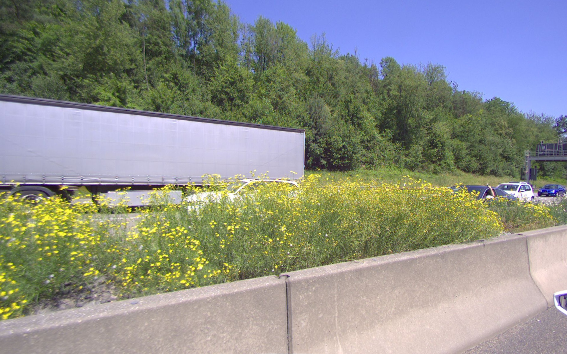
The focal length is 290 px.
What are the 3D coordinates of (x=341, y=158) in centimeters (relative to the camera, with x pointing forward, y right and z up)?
(3612, 691, 245)

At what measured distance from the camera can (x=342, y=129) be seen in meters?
36.5

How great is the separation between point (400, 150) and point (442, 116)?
53.2 feet

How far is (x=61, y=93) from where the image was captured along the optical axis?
2282 centimetres

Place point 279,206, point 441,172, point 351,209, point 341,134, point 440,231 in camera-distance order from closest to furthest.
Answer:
point 279,206, point 351,209, point 440,231, point 341,134, point 441,172

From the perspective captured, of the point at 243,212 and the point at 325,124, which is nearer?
the point at 243,212

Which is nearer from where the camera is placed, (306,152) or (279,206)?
(279,206)

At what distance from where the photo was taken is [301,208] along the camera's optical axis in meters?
2.68

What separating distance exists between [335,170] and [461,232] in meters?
32.3

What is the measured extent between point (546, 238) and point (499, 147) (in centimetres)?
8282

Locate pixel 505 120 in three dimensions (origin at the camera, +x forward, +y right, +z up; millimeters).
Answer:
(78392, 59299, 15167)

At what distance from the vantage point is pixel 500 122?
2920 inches

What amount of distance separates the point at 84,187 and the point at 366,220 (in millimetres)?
11401

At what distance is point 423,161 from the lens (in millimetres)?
48913

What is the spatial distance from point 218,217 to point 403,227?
188 centimetres

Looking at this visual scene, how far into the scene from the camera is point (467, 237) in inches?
128

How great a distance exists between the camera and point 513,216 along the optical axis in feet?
17.8

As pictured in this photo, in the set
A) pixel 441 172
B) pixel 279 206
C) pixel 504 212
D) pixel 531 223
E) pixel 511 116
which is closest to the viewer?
pixel 279 206

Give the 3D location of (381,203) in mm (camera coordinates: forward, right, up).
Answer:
(3056, 1006, -248)

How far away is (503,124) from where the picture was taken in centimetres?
7474

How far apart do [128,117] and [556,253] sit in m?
12.8

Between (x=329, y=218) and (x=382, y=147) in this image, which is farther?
(x=382, y=147)

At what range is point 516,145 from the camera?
75442 millimetres
